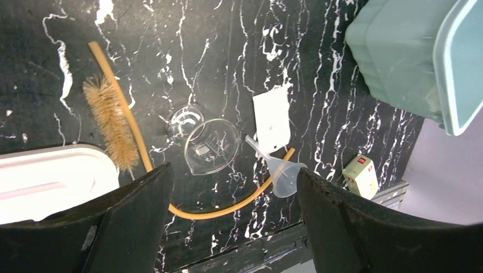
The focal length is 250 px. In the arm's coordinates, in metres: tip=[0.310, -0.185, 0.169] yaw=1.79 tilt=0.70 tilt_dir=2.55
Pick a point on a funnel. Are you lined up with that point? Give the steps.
Funnel: pixel (284, 170)
Spot straight below the gripper: (161, 106)
Error right in the picture ≈ 0.161 m
Error up in the picture ≈ -0.115 m
Picture right, in the arm's axes = (cos(yaw), sin(yaw)) = (cos(1.79), sin(1.79)) = (-0.217, 0.976)
Picture up, in the arm's axes = (-sin(yaw), cos(yaw)) = (-0.976, -0.217)
Move = error right × picture right + error up × picture up = 0.161 × (-0.217, 0.976) + (-0.115) × (-0.976, -0.217) = (0.077, 0.182) m
Goal = tip + move = (0.310, -0.185) + (0.077, 0.182) = (0.387, -0.003) m
Distance to move = √(0.077² + 0.182²) = 0.198 m
Lined up (within 0.02 m)? 0.198 ≥ 0.02, so no
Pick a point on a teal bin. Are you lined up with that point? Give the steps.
Teal bin: pixel (414, 38)
Spot straight below the gripper: (161, 106)
Error right in the picture ≈ 0.257 m
Error up in the picture ≈ 0.071 m
Picture right, in the arm's axes = (cos(yaw), sin(yaw)) = (cos(1.79), sin(1.79)) = (-0.217, 0.976)
Picture up, in the arm's axes = (-sin(yaw), cos(yaw)) = (-0.976, -0.217)
Move = error right × picture right + error up × picture up = 0.257 × (-0.217, 0.976) + 0.071 × (-0.976, -0.217) = (-0.125, 0.235) m
Goal = tip + move = (0.310, -0.185) + (-0.125, 0.235) = (0.185, 0.050) m
Distance to move = √((-0.125)² + 0.235²) = 0.266 m
Lined up (within 0.02 m)? 0.266 ≥ 0.02, so no
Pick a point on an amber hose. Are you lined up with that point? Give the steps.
Amber hose: pixel (193, 216)
Spot straight below the gripper: (161, 106)
Error right in the picture ≈ 0.026 m
Error up in the picture ≈ -0.161 m
Picture right, in the arm's axes = (cos(yaw), sin(yaw)) = (cos(1.79), sin(1.79)) = (-0.217, 0.976)
Picture up, in the arm's axes = (-sin(yaw), cos(yaw)) = (-0.976, -0.217)
Move = error right × picture right + error up × picture up = 0.026 × (-0.217, 0.976) + (-0.161) × (-0.976, -0.217) = (0.151, 0.060) m
Goal = tip + move = (0.310, -0.185) + (0.151, 0.060) = (0.461, -0.125) m
Distance to move = √(0.151² + 0.060²) = 0.162 m
Lined up (within 0.02 m)? 0.162 ≥ 0.02, so no
